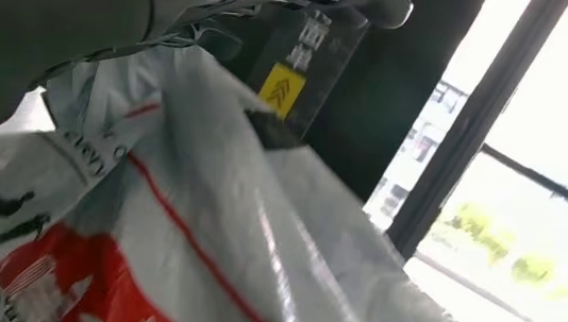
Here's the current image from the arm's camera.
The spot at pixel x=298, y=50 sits 230 mm from the camera.
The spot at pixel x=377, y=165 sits 234 mm from the camera.
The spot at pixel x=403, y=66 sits 221 mm from the camera.
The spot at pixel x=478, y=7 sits 209 mm from the camera.
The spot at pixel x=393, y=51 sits 220 mm from the camera.
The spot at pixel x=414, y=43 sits 218 mm from the camera.
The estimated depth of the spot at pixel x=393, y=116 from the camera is 227 mm.
